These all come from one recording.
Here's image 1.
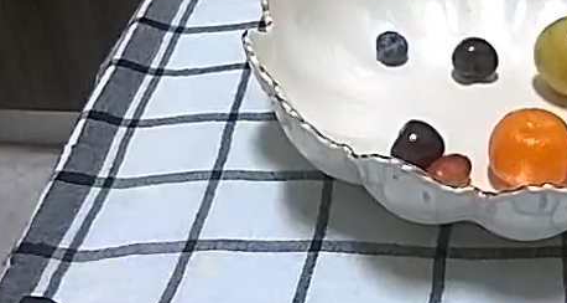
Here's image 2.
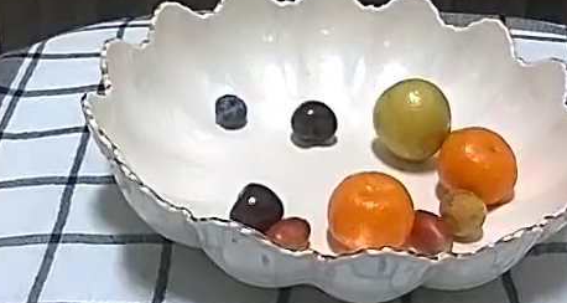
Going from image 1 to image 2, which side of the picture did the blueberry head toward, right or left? Left
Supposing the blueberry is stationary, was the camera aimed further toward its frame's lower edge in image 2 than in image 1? No
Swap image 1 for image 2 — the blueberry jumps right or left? Left
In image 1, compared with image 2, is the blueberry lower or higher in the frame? Higher
